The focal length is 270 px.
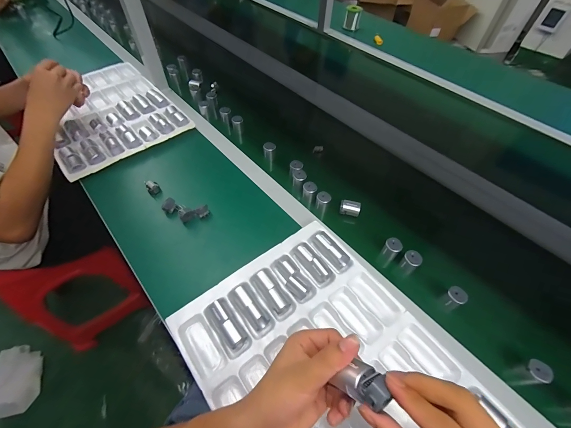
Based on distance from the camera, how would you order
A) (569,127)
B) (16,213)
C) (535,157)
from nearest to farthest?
1. (16,213)
2. (569,127)
3. (535,157)

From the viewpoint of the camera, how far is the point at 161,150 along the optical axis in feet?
2.118

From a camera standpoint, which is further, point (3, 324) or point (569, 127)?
point (569, 127)

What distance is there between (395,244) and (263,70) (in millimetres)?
797

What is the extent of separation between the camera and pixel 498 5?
6.602 ft

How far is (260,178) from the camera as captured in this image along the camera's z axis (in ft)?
1.993

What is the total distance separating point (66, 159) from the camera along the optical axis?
0.599m

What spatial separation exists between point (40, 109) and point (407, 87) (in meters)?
2.124

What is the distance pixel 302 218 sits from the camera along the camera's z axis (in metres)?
0.555

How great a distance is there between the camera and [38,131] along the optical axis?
53.0 cm

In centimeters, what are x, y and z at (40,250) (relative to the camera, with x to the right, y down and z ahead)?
(-60.8, 9.0, 66.9)

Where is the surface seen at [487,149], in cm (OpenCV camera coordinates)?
(141.8, -45.2, 190.2)

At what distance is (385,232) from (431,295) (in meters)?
0.169

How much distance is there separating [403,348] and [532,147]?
75.47 inches

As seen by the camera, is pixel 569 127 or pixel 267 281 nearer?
pixel 267 281

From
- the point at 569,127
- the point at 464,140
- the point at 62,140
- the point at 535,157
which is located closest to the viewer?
the point at 62,140

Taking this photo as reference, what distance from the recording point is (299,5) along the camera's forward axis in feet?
5.109

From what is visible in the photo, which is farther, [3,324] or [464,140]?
[464,140]

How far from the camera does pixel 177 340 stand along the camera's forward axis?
0.407 metres

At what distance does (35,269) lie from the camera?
712 millimetres

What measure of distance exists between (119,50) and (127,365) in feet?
3.736

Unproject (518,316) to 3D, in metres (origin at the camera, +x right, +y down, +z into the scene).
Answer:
(0.442, 0.195, 0.513)

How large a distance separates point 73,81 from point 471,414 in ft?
2.743
